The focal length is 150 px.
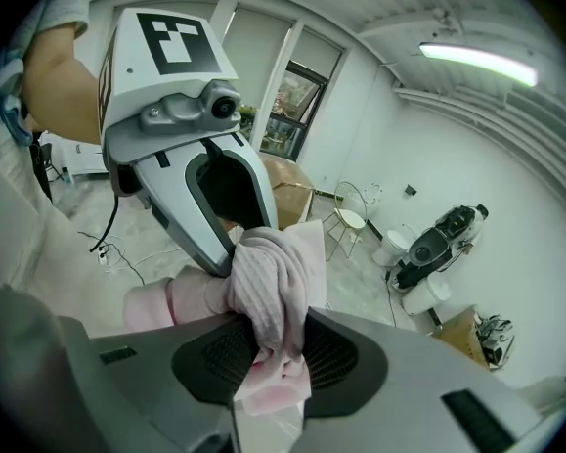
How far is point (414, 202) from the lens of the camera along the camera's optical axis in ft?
6.43

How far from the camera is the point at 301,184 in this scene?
1156 millimetres

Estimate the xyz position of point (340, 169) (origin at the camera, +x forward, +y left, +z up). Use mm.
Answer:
(2751, -1148, 1141)

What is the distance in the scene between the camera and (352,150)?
2.49 meters

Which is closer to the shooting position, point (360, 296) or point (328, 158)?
point (360, 296)

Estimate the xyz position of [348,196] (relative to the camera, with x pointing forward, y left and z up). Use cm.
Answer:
(261.7, -122.7, 57.7)

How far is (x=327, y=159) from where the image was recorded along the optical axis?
2.57 m

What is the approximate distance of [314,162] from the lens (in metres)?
2.58

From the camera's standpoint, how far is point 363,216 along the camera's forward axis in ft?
8.43

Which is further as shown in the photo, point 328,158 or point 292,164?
point 328,158

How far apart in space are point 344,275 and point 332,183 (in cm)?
206.3

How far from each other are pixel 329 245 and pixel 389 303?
40.70 inches

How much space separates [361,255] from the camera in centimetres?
190.0

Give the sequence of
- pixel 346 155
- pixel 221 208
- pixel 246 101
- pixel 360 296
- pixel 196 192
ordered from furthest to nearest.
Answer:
pixel 346 155 → pixel 246 101 → pixel 360 296 → pixel 221 208 → pixel 196 192

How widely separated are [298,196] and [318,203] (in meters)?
1.62

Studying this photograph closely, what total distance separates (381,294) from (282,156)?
9.027ft

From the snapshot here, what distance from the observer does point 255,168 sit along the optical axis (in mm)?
122

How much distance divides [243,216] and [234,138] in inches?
2.73

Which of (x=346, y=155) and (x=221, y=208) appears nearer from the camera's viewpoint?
(x=221, y=208)

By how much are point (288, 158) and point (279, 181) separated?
1.85 meters

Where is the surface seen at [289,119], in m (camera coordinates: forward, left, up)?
(2.181, -0.116, 1.786)

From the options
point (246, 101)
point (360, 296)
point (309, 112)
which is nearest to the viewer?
point (360, 296)

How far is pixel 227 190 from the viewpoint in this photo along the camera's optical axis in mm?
131
